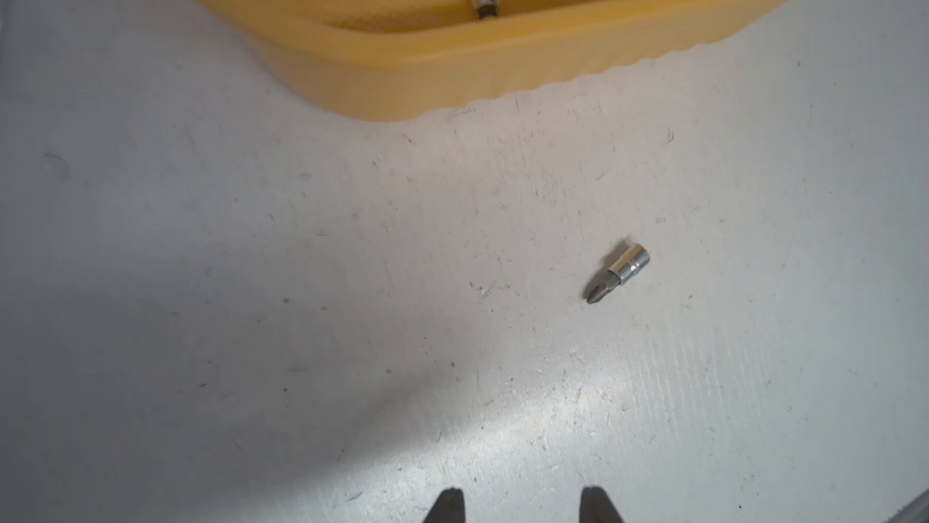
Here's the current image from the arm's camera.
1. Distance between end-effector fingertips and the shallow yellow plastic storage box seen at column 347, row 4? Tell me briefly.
My estimate: 15.6 cm.
